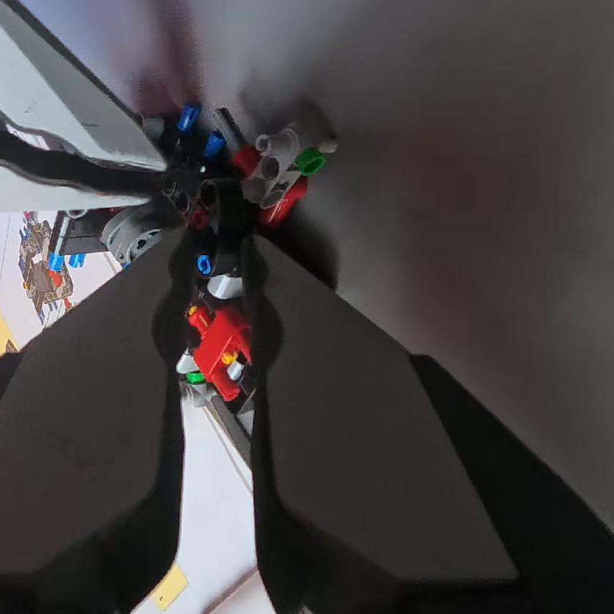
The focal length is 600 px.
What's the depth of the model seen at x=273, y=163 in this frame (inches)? Roughly 5.9 inches.
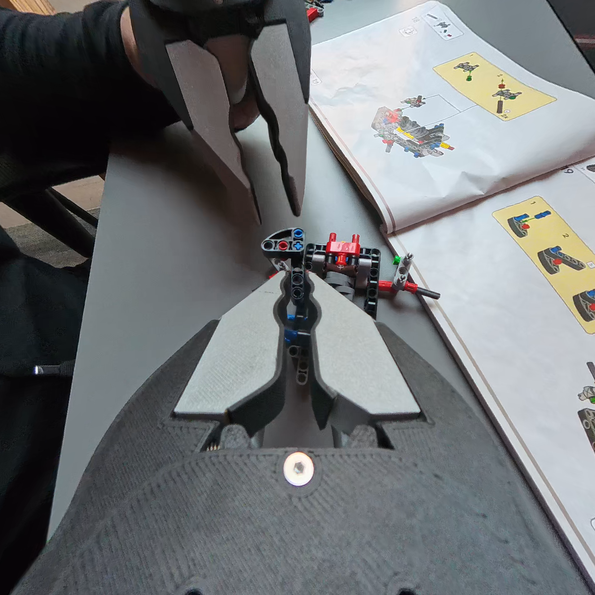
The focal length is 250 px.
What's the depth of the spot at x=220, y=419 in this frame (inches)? Roughly 2.5 inches.
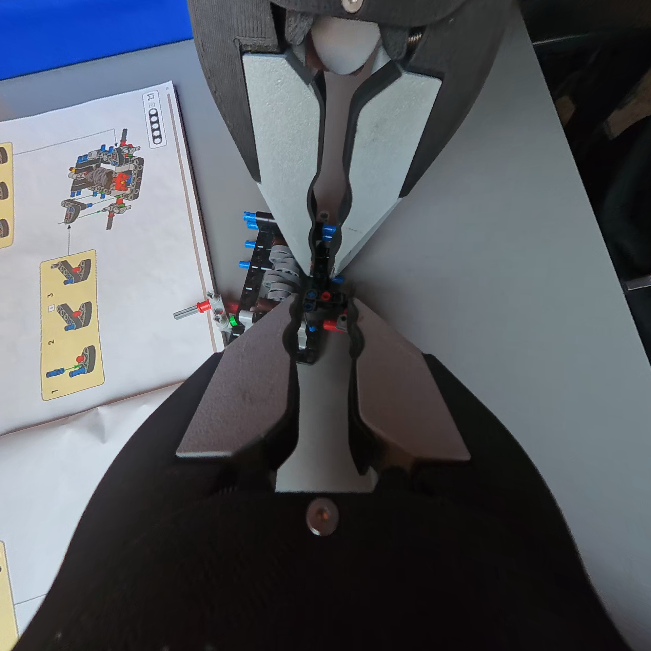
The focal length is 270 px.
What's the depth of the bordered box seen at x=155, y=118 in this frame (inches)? Roughly 9.0 inches.
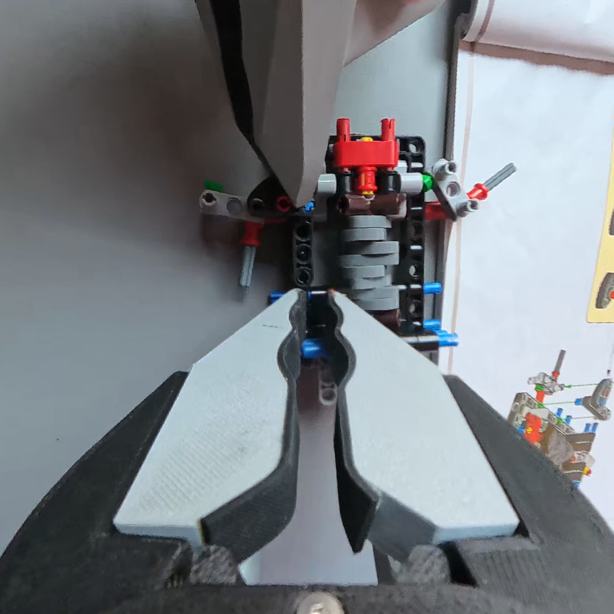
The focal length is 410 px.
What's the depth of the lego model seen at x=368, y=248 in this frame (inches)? Roughly 6.0 inches.
